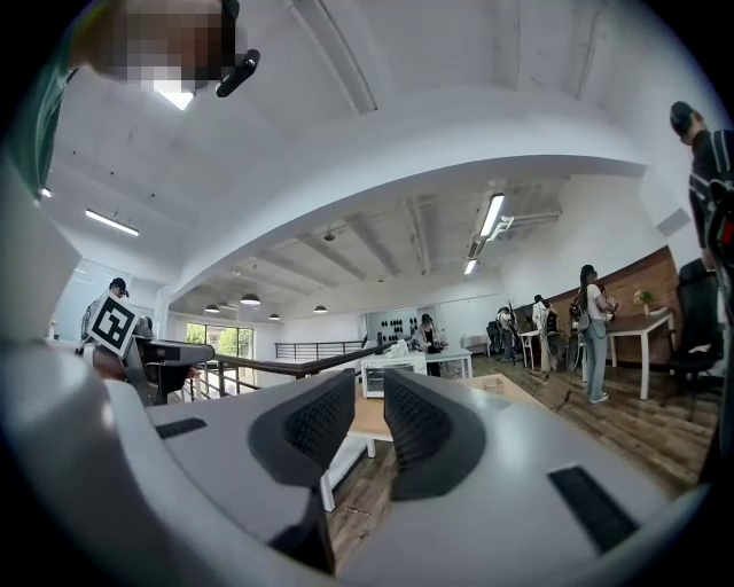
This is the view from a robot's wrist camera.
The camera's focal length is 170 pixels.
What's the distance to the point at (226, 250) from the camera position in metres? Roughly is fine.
1.8
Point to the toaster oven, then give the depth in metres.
(374, 376), 1.1 m
